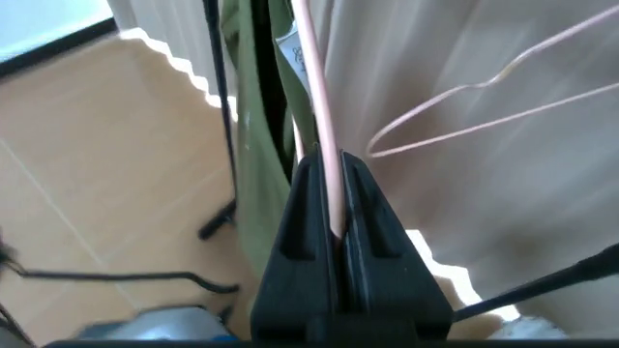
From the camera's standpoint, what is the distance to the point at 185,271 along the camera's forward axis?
3.488ft

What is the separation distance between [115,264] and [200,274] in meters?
0.29

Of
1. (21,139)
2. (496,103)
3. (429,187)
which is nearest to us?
(496,103)

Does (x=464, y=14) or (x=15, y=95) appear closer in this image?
(x=464, y=14)

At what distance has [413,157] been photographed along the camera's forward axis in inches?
34.64

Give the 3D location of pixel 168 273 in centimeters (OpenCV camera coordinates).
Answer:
(-47.1, 32.5, 105.7)

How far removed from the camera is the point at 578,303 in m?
0.88

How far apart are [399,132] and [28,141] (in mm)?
1448

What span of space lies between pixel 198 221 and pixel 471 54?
3.231 feet

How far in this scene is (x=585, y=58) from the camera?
1.613 feet

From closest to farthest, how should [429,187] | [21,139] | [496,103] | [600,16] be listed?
1. [600,16]
2. [496,103]
3. [429,187]
4. [21,139]

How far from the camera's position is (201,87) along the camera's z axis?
55.70 inches

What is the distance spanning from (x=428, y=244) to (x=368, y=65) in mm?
704

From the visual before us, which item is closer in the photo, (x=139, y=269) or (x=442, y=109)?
(x=442, y=109)

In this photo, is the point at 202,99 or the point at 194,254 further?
the point at 202,99

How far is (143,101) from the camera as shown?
1.39 metres

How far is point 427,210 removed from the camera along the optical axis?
101.6 centimetres

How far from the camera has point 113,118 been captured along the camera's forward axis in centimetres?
134.3

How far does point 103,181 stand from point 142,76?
54.6 centimetres

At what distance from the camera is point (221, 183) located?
122.1 cm

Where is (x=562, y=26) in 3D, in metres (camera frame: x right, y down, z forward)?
(0.393, -0.234, 0.484)

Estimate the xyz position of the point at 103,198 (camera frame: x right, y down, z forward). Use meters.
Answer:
(-0.767, 0.082, 1.171)

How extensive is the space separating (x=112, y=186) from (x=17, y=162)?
0.40 meters
